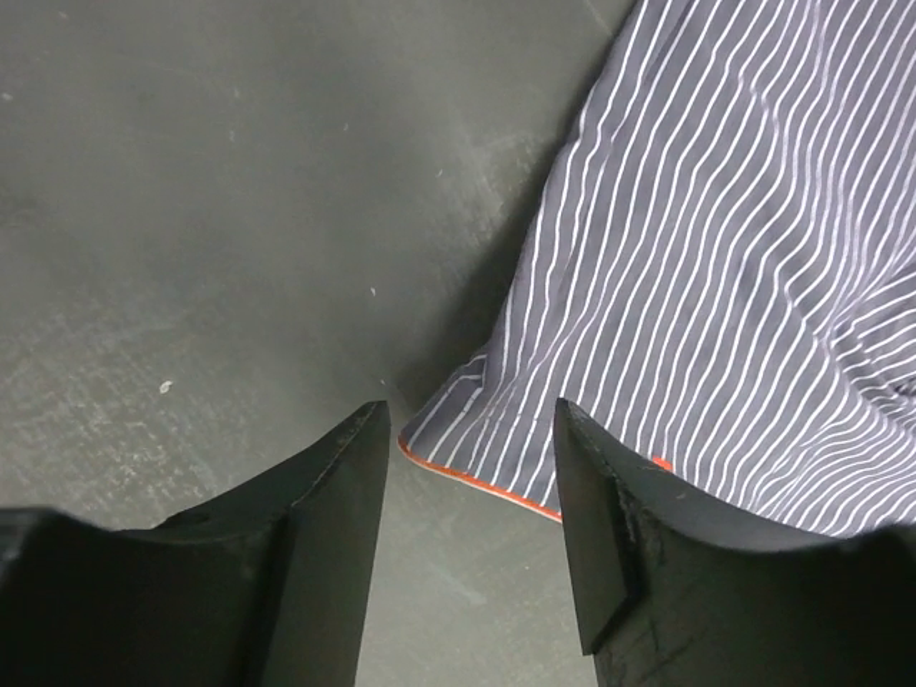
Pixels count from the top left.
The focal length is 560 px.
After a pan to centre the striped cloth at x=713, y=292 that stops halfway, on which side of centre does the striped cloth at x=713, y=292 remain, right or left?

Right.

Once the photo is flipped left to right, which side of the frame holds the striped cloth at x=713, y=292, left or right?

Left.

